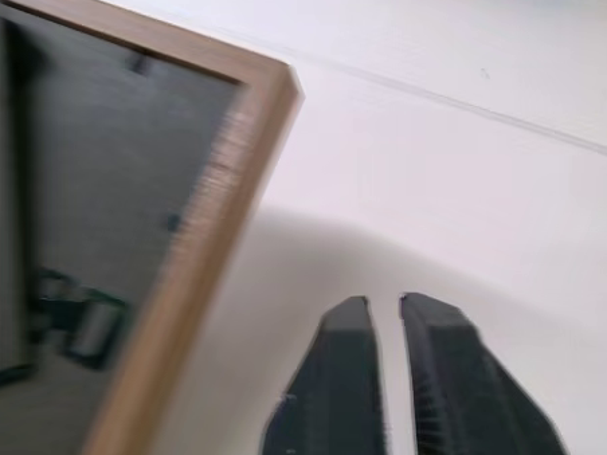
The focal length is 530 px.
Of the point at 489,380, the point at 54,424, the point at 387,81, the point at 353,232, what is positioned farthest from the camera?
the point at 387,81

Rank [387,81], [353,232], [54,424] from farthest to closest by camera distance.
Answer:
[387,81] > [353,232] > [54,424]

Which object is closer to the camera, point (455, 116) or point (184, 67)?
point (184, 67)

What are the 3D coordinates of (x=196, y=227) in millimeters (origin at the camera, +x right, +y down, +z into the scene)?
(-27, 0, 138)

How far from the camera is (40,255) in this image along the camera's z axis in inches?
5.64

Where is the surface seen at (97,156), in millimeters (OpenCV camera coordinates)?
(-56, -19, 149)

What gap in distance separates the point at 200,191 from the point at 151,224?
1.6 centimetres

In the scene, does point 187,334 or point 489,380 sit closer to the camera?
point 489,380

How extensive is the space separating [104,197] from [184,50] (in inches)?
1.83

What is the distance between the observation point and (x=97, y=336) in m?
0.136

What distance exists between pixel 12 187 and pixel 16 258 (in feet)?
0.066

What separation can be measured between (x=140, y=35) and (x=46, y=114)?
0.114ft

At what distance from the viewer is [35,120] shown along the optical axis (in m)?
0.154

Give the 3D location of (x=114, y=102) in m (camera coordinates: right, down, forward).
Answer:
(-0.053, -0.035, 0.153)

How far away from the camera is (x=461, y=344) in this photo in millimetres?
73

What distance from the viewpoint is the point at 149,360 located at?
130 millimetres

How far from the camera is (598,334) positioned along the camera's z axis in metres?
0.163

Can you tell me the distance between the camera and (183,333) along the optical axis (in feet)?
0.442

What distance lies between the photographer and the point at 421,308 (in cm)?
8.6

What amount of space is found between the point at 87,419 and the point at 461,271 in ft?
0.429

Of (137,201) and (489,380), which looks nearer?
(489,380)

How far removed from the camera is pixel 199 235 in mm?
137

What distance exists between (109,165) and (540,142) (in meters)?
0.181
